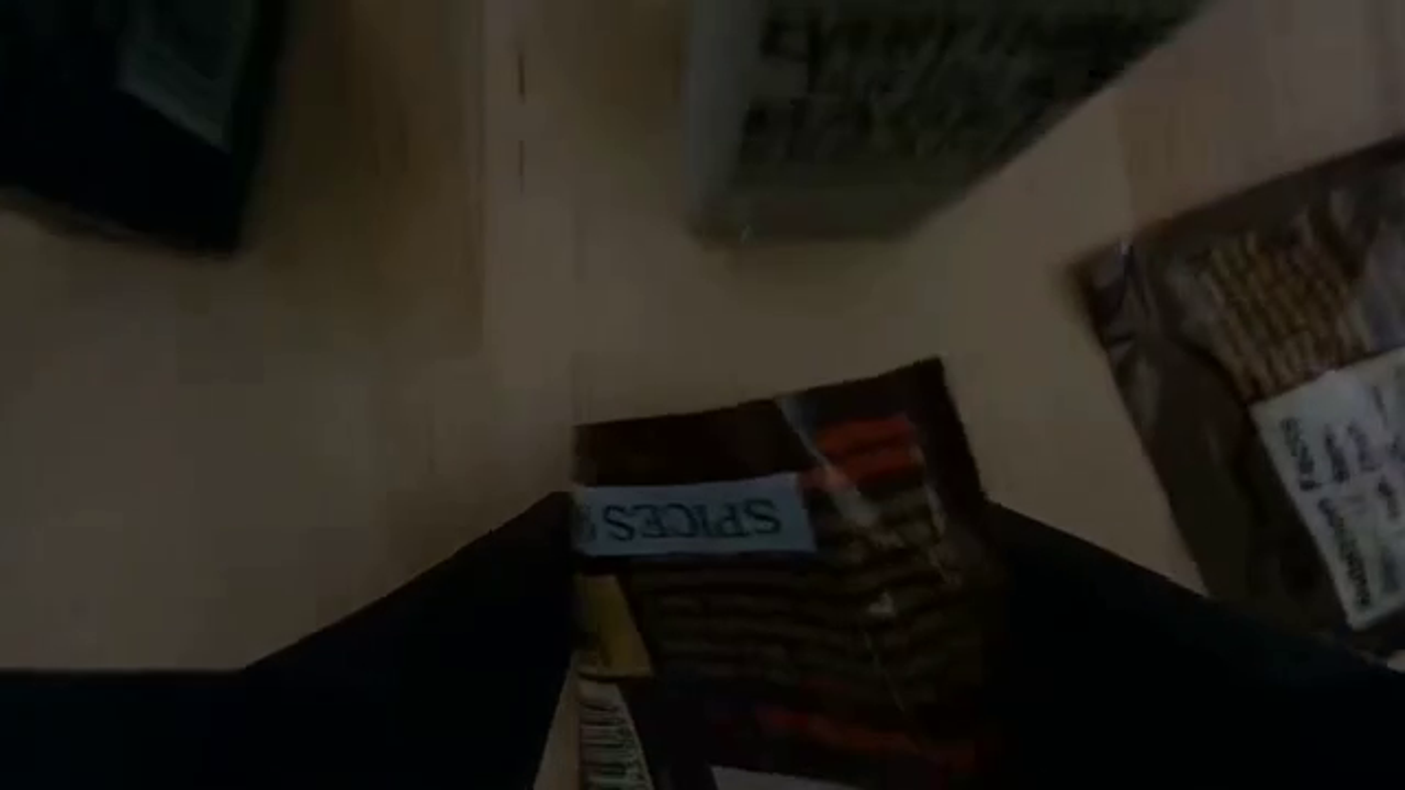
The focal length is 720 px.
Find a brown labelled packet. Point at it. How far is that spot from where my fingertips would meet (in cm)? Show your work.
Where the fingertips would meet: at (775, 520), depth ≈ 10.9 cm
Brown labelled packet: at (793, 580), depth ≈ 8.8 cm
Ahead = object depth − fingertip depth = 8.8 − 10.9 = -2.1 cm
Right of the fingertips ≈ 0.0 cm
Down from the fingertips ≈ 0.4 cm
Total distance = √(ahead² + right² + down²) = √((-2.1)² + 0.0² + 0.4²) = 2.1 cm
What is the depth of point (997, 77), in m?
0.07
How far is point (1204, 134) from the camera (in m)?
0.12
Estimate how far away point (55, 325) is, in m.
0.11
